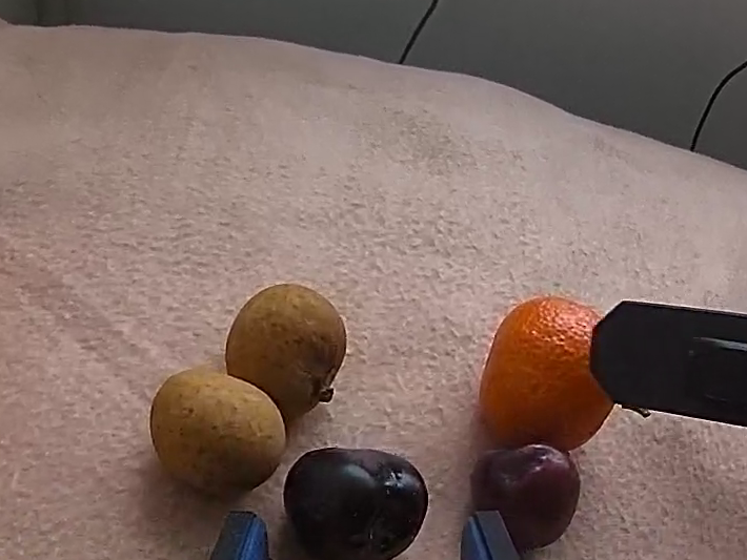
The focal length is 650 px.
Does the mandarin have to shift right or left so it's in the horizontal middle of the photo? left
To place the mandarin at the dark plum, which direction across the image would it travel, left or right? left
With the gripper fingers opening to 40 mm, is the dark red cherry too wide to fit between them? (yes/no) no
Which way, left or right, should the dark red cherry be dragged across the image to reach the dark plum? left
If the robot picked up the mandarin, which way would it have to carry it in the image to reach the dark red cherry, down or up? down
